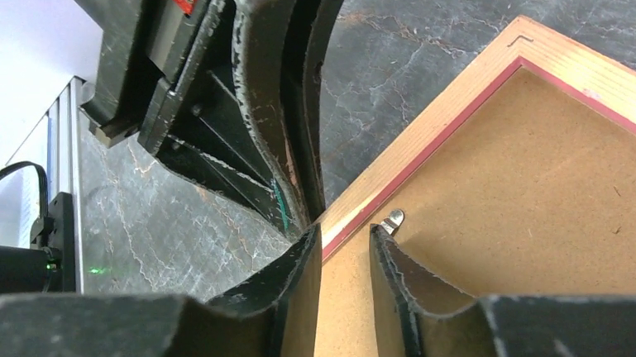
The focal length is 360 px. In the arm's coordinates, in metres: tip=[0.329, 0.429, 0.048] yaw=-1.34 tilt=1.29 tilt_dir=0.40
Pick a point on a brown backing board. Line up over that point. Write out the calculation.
Brown backing board: at (551, 207)
Spot straight below the gripper: (373, 244)
Error right in the picture ≈ 0.077 m
Error up in the picture ≈ 0.005 m
Picture right, in the arm's axes = (cos(yaw), sin(yaw)) = (cos(-1.34), sin(-1.34)) = (0.229, -0.973)
Picture up, in the arm's axes = (-sin(yaw), cos(yaw)) = (0.973, 0.229)
Move = error right × picture right + error up × picture up = 0.077 × (0.229, -0.973) + 0.005 × (0.973, 0.229) = (0.022, -0.074) m
New position = tip + move = (0.329, 0.429) + (0.022, -0.074) = (0.351, 0.355) m
Length of the move = √(0.022² + (-0.074)²) = 0.077 m
Lined up to begin with (within 0.02 m)? 0.077 ≥ 0.02, so no
